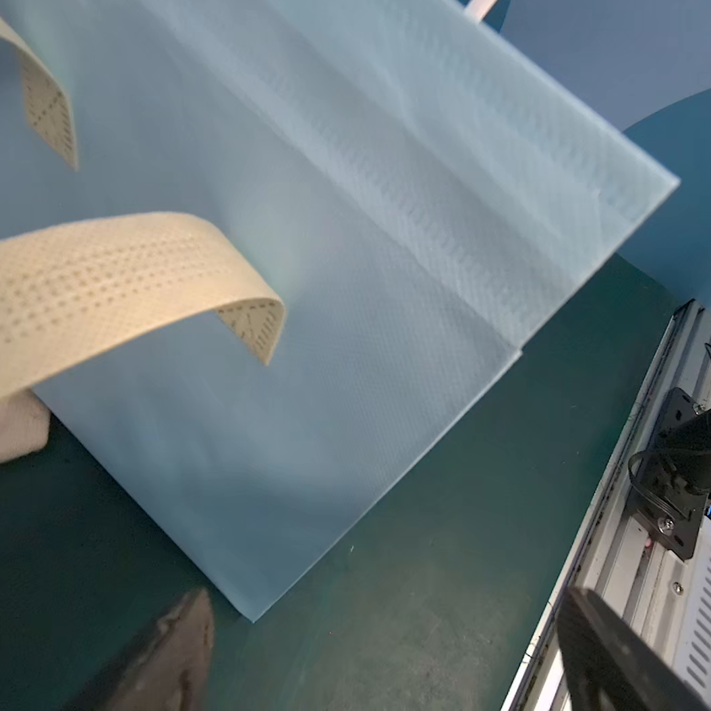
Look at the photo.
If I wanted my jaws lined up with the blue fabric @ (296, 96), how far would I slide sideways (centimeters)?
Left 2.0 centimetres.
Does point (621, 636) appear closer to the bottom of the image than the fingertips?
Yes.
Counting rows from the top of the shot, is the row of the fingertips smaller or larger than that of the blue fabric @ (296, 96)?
Larger.
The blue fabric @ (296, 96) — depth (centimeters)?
Approx. 9.6 centimetres.
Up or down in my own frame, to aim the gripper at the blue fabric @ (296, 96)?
Up.
